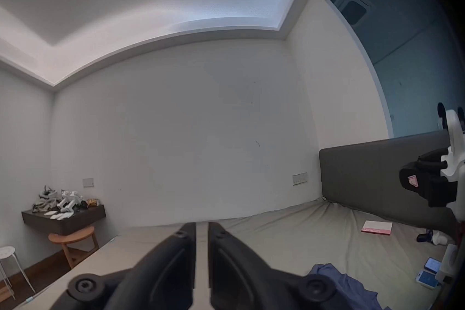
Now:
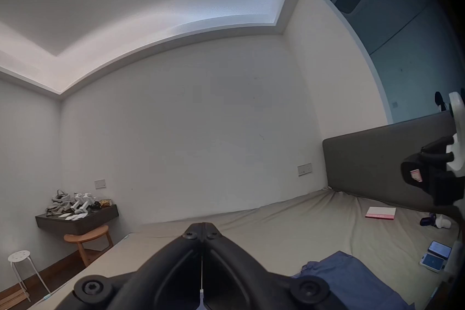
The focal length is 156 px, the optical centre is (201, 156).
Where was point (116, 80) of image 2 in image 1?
[112, 75]
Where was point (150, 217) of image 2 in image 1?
[138, 219]
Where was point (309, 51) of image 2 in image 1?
[311, 58]
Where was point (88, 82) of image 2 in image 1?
[83, 75]
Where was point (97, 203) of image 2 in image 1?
[83, 203]
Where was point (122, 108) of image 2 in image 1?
[115, 104]
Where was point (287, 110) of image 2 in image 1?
[285, 117]
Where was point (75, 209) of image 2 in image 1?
[62, 207]
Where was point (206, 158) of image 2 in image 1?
[200, 162]
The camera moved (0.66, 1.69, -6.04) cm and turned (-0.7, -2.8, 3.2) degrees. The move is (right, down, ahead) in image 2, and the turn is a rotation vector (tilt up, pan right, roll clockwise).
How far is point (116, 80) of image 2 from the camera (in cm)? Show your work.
Same point in image 1: (112, 75)
Lens distortion: too large to triangulate
Depth ≈ 156.8 cm
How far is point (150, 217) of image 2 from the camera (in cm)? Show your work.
Same point in image 1: (138, 219)
Lens distortion: too large to triangulate
Depth ≈ 147.4 cm
